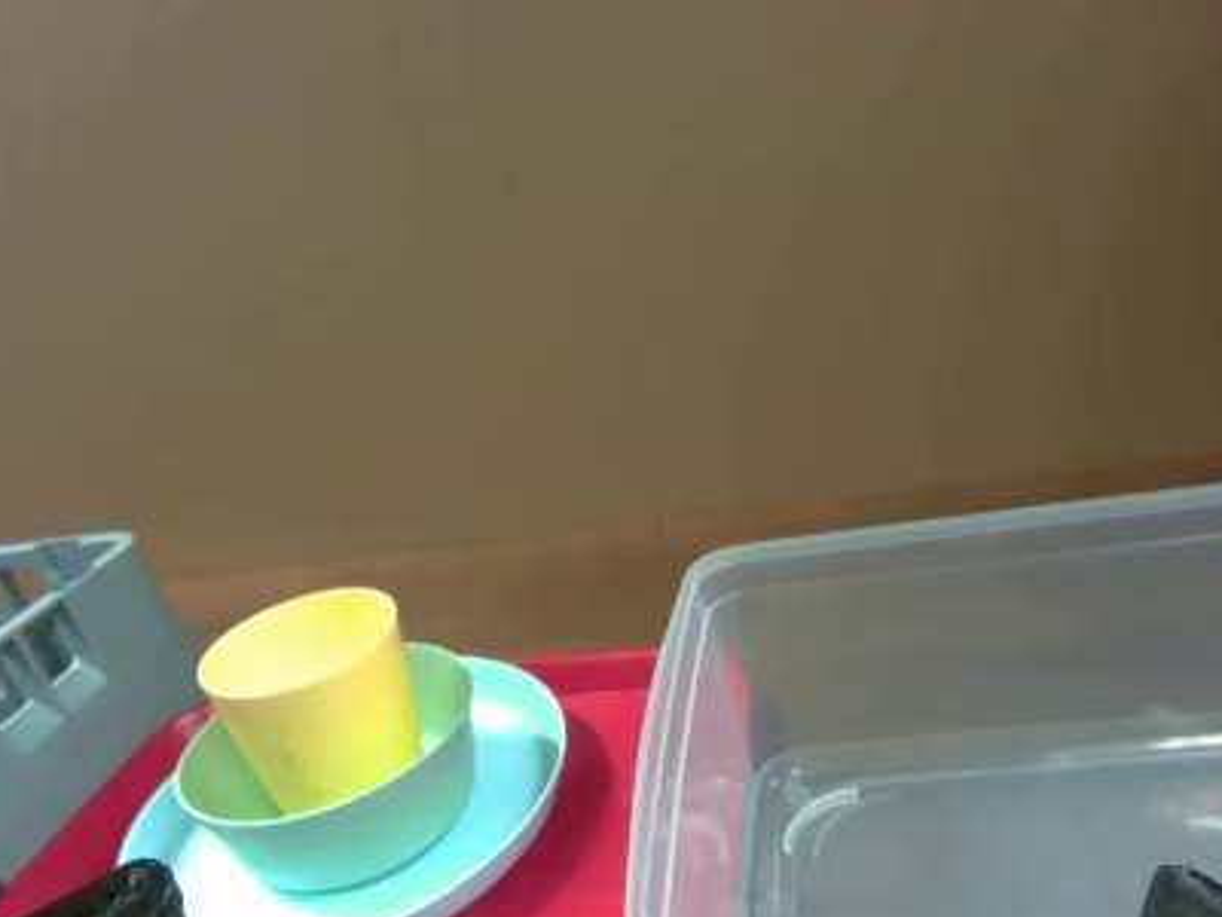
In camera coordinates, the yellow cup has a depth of 35.5 centimetres.
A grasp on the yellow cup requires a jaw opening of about 6.4 centimetres.
